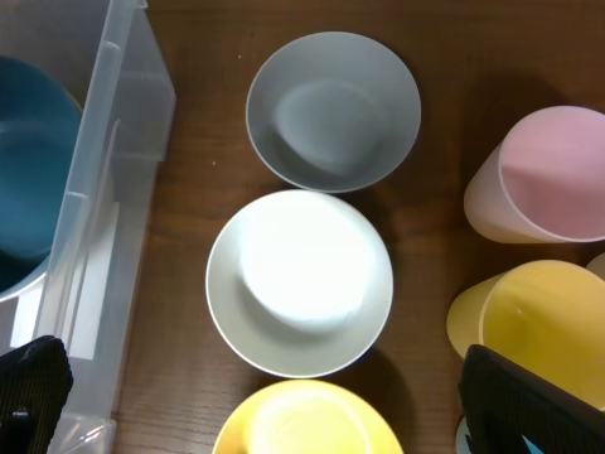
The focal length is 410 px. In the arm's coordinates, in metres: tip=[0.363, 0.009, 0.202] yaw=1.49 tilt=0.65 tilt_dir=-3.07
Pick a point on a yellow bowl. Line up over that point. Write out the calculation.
Yellow bowl: pixel (303, 416)
Going straight down, the gripper lands at: (291, 335)
Error right in the image ≈ 0.007 m
Error up in the image ≈ -0.056 m
Image right, in the arm's axes = (cos(yaw), sin(yaw)) = (cos(1.49), sin(1.49)) = (0.081, 0.997)
Image up, in the arm's axes = (-sin(yaw), cos(yaw)) = (-0.997, 0.081)
Move = error right · image right + error up · image up = 0.007 · (0.081, 0.997) + (-0.056) · (-0.997, 0.081) = (0.056, 0.002) m
New position = tip + move = (0.363, 0.009) + (0.056, 0.002) = (0.419, 0.011) m
Length of the move = √(0.056² + 0.002²) = 0.056 m
Lined up already (within 0.02 m)? 0.056 ≥ 0.02, so no
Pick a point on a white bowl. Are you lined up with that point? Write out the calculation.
White bowl: pixel (300, 276)
Going straight down, the gripper lands at: (291, 335)
Error right in the image ≈ 0.006 m
Error up in the image ≈ 0.042 m
Image right, in the arm's axes = (cos(yaw), sin(yaw)) = (cos(1.49), sin(1.49)) = (0.081, 0.997)
Image up, in the arm's axes = (-sin(yaw), cos(yaw)) = (-0.997, 0.081)
Move = error right · image right + error up · image up = 0.006 · (0.081, 0.997) + 0.042 · (-0.997, 0.081) = (-0.041, 0.009) m
New position = tip + move = (0.363, 0.009) + (-0.041, 0.009) = (0.322, 0.018) m
Length of the move = √((-0.041)² + 0.009²) = 0.042 m
Lined up (within 0.02 m)? 0.042 ≥ 0.02, so no
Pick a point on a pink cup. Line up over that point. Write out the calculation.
Pink cup: pixel (560, 184)
Going straight down, the gripper lands at: (291, 335)
Error right in the image ≈ 0.182 m
Error up in the image ≈ 0.100 m
Image right, in the arm's axes = (cos(yaw), sin(yaw)) = (cos(1.49), sin(1.49)) = (0.081, 0.997)
Image up, in the arm's axes = (-sin(yaw), cos(yaw)) = (-0.997, 0.081)
Move = error right · image right + error up · image up = 0.182 · (0.081, 0.997) + 0.100 · (-0.997, 0.081) = (-0.085, 0.190) m
New position = tip + move = (0.363, 0.009) + (-0.085, 0.190) = (0.278, 0.199) m
Length of the move = √((-0.085)² + 0.190²) = 0.208 m
Lined up already (within 0.02 m)? 0.208 ≥ 0.02, so no
